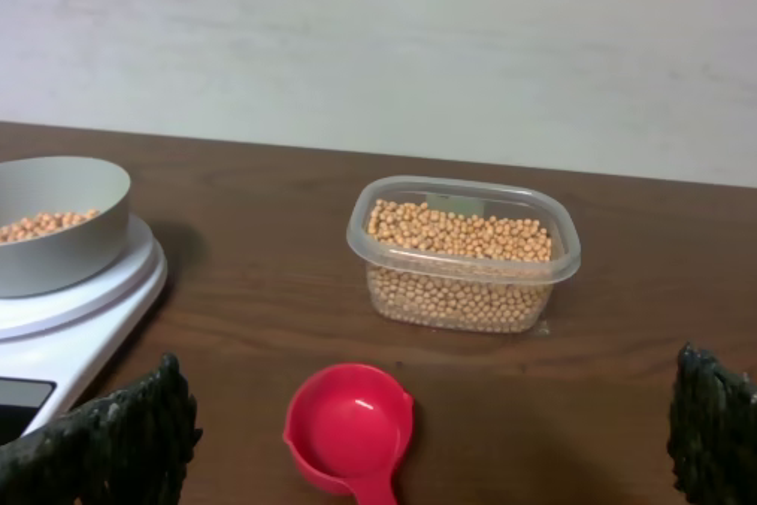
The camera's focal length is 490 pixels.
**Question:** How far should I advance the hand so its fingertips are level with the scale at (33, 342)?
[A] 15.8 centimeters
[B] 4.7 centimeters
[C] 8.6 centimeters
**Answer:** [A]

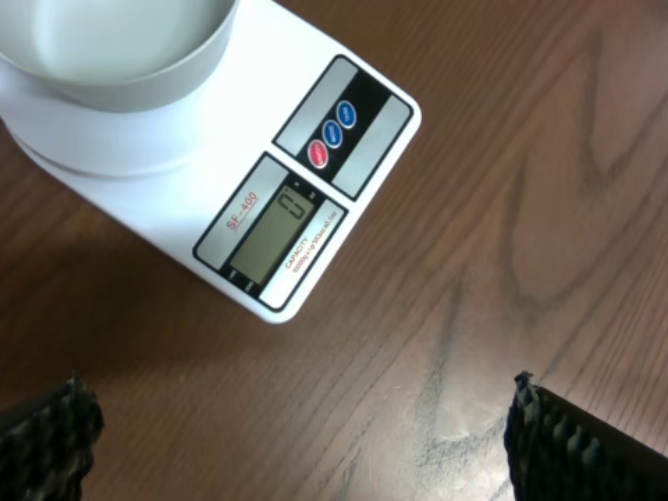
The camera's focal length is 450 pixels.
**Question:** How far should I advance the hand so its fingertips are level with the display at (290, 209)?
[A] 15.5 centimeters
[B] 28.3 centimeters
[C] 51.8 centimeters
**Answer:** [A]

